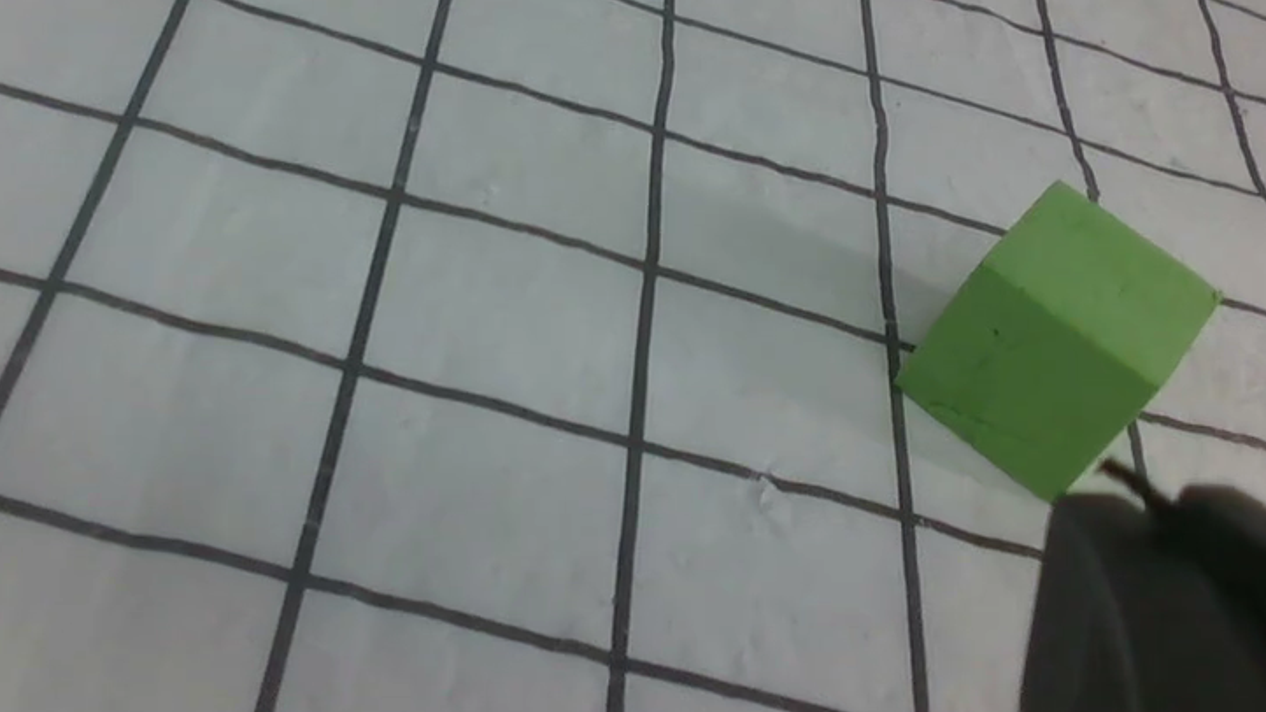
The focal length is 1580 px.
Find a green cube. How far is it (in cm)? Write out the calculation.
Pixel: (1058, 358)
Endpoints: (974, 448), (1141, 235)
Size in the image = sqrt((1141 - 974)**2 + (448 - 235)**2) = 271 px
Real size ~ 4.8 cm
Depth = focal length * real size / size in the image = 1580 * 4.8 / 271 = 28.0 cm
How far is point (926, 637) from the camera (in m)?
0.254
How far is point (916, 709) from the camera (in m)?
0.243
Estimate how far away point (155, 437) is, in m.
0.234
